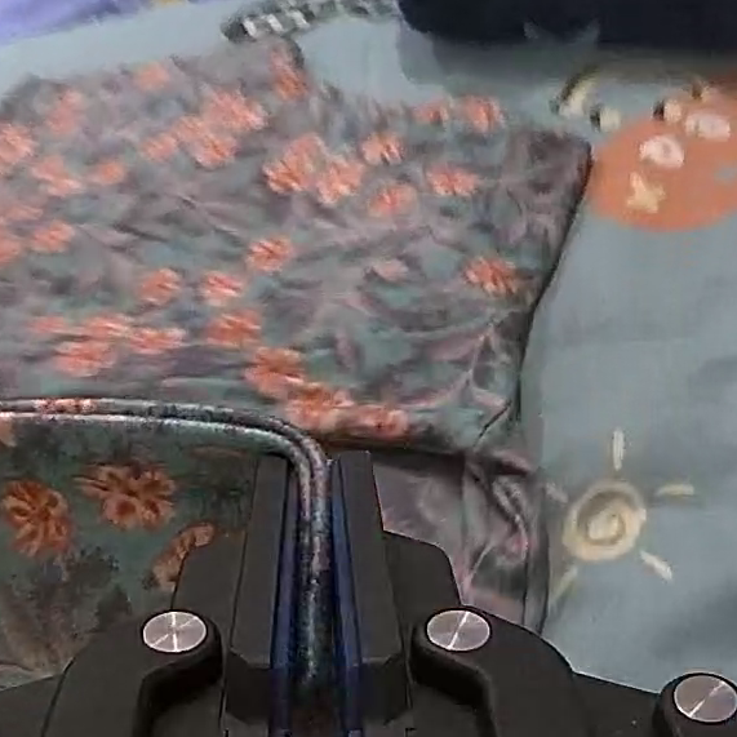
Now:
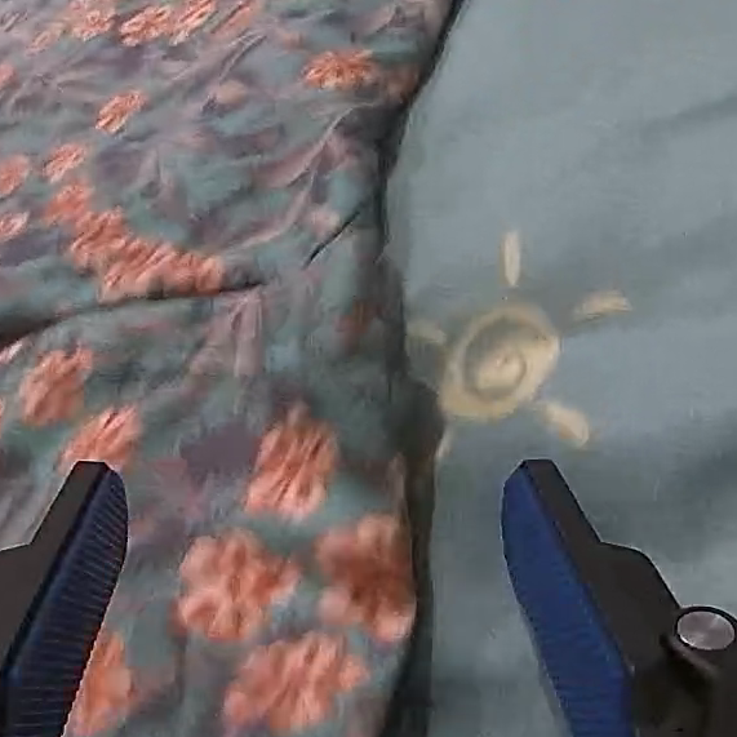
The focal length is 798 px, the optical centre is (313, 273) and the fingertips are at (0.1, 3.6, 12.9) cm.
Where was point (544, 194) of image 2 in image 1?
[639, 404]
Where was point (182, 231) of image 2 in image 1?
[359, 383]
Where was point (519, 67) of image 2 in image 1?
[620, 298]
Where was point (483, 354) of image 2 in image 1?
[593, 513]
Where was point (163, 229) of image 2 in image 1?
[340, 377]
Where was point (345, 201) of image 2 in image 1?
[504, 389]
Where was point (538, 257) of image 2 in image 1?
[635, 450]
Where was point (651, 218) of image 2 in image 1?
[713, 432]
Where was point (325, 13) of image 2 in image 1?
[474, 220]
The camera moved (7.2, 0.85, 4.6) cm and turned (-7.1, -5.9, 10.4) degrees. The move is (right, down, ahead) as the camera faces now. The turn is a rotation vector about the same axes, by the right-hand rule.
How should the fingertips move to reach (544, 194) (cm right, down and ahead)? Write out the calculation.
Same point in image 1: (639, 404)
Lens distortion: too large to triangulate
Estimated depth ~ 16.1 cm
Right of the camera = (x - centre x) * depth / focal length = (544 - 313) * 16.1 / 798 = 4.7 cm
Down from the camera = (y - centre y) * depth / focal length = (194 - 273) * 16.1 / 798 = -1.6 cm
Offset = (right, down, depth) - fingertips = (4.7, -1.6, 16.1) - (0.1, 3.6, 12.9) = (4.6, -5.2, 3.2) cm
Between the fingers? no
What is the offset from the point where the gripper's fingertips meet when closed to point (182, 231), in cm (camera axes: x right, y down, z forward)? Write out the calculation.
Same point in image 1: (359, 383)
Lens distortion: small
With the camera's turn undone = (359, 383) rotated by (7.1, 5.9, -10.4) degrees = (451, 267)
Parallax in x = 451 - 182 = 269 px
Pixels from centre = 451 - 313 = 138 px
Depth = (focal length * move right - pixels from centre * move ahead) / parallax = (798 * 7.2 - 138 * 4.6) / 269 = (5745.6 - 634.8) / 269 = 5110.8 / 269 = 19.0 cm
Right of the camera = (x - centre x) * depth / focal length = (182 - 313) * 19.0 / 798 = -3.1 cm
Down from the camera = (y - centre y) * depth / focal length = (231 - 273) * 19.0 / 798 = -1.0 cm
Offset = (right, down, depth) - fingertips = (-3.1, -1.0, 19.0) - (0.1, 3.6, 12.9) = (-3.2, -4.6, 6.1) cm
Between the fingers? no
